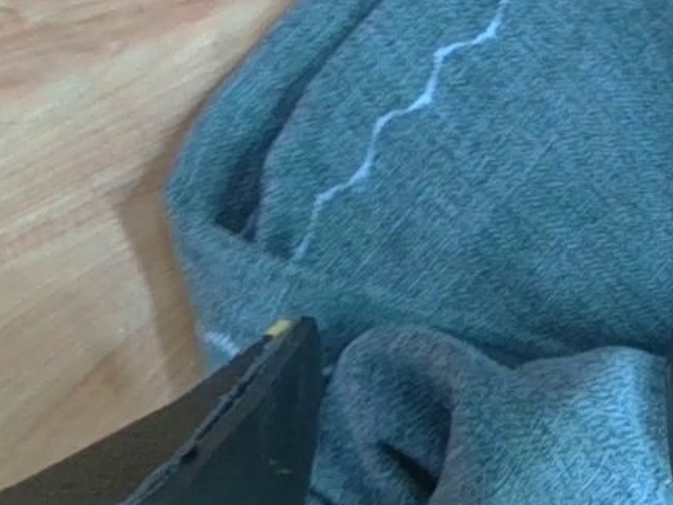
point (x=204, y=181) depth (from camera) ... 20.8 cm
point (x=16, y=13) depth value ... 20.0 cm
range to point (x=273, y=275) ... 20.9 cm
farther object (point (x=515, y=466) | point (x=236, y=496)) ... point (x=515, y=466)
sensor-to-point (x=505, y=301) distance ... 22.8 cm
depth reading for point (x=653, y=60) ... 24.6 cm
